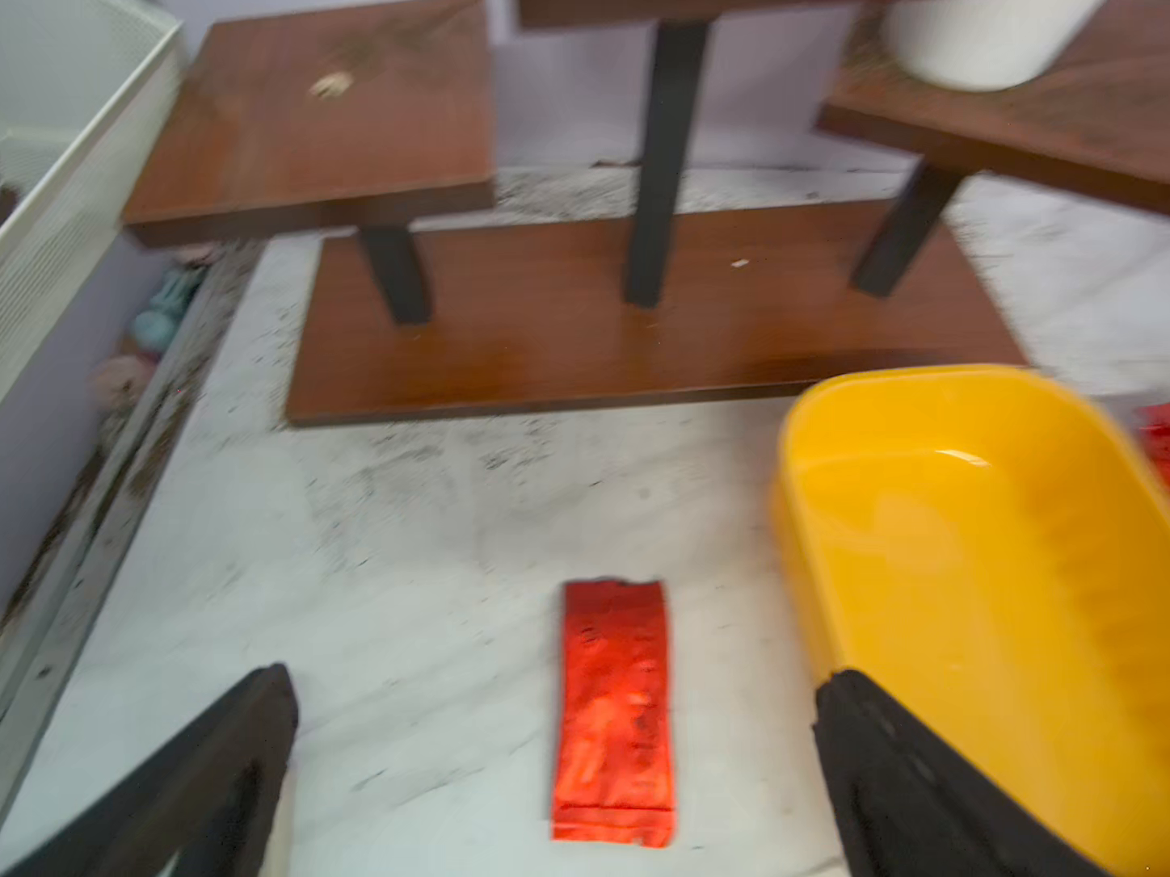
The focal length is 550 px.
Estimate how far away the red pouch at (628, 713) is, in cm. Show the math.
True span ≈ 5.0 cm
Opposite edges: (560, 711), (669, 715)
Span in the image = √((669 - 560)² + (715 - 711)²) = 109 px
Depth = focal length × true span / span in the image = 550 × 5.0 / 109 = 25.2 cm
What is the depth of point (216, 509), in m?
0.32
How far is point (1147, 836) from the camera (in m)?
0.23
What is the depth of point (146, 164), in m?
0.23
